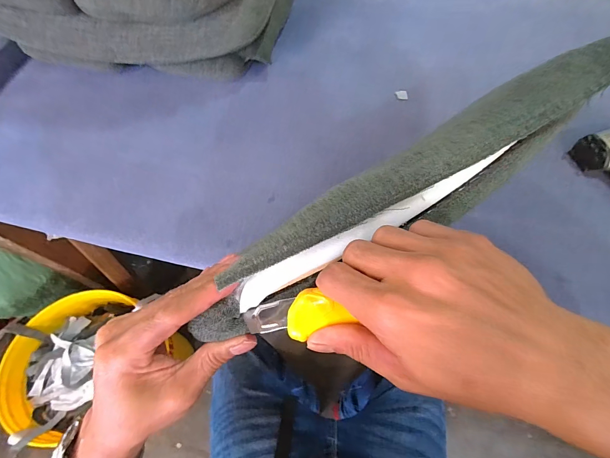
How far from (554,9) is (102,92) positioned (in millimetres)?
929

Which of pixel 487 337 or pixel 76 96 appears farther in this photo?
pixel 76 96

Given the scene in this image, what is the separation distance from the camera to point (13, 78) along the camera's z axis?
0.59 metres

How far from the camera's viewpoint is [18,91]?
579mm

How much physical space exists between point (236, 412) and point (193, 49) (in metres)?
0.58

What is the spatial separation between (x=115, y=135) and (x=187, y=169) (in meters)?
0.14

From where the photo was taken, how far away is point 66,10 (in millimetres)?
466

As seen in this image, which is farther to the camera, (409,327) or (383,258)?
(383,258)

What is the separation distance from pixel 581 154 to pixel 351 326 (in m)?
0.49

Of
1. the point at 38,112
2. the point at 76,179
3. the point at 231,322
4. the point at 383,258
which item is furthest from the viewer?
the point at 38,112

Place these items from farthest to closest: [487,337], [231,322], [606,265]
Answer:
[606,265] → [231,322] → [487,337]

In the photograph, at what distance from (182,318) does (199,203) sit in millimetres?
291

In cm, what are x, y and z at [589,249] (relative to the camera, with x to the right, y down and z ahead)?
(38.6, 2.8, 39.9)

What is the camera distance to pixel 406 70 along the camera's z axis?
57.3 cm

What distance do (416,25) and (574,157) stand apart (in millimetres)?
394

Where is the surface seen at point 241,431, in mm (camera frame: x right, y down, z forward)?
(-103, 336, 517)

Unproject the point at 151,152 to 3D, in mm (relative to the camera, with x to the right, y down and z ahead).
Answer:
(-227, -112, 496)

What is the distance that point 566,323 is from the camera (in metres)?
0.14

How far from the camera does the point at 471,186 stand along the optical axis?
24.8 centimetres

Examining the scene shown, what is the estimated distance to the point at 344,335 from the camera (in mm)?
179

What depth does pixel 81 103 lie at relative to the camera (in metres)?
0.56

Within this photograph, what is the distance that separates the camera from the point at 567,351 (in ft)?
0.42

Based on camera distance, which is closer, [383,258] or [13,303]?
[383,258]
